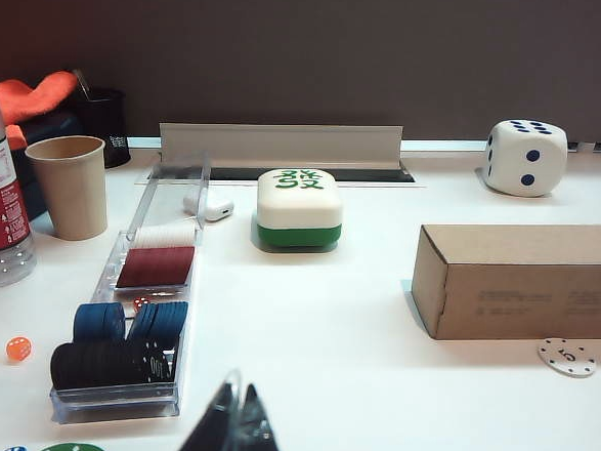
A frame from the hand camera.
What is the projected distance from the fingertips to the brown cardboard box @ (488, 281) along the approach direction, in inches? Tell me briefly.
Answer: 8.2 in ahead.
Sideways distance, fingertips to the brown cardboard box @ (488, 281), in inches? Tell me briefly.
Answer: I'd say 6.2 in right.
